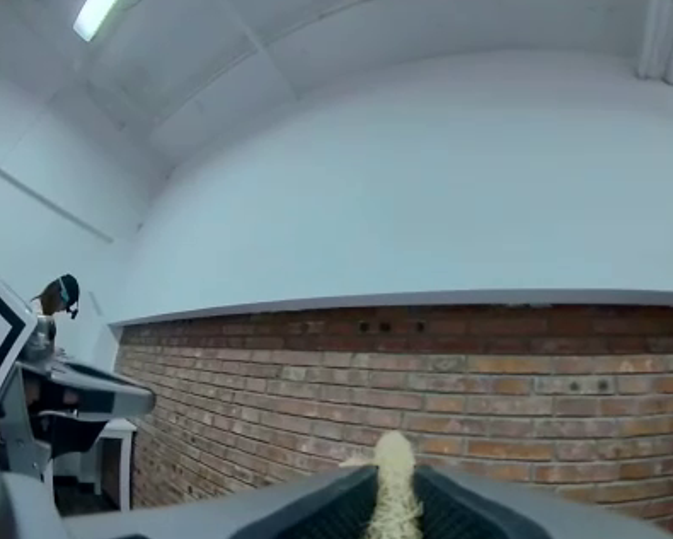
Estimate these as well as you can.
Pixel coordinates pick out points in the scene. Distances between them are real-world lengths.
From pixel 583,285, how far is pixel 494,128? ~70.1 cm
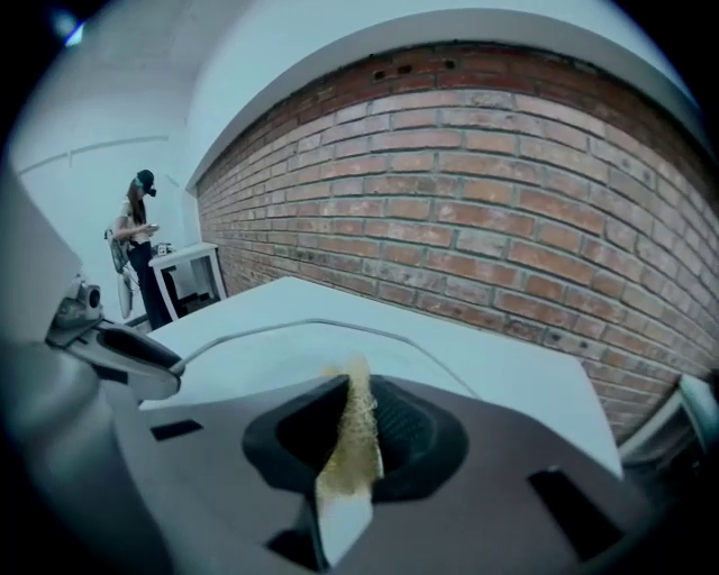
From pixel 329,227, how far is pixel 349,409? ~52.5 cm
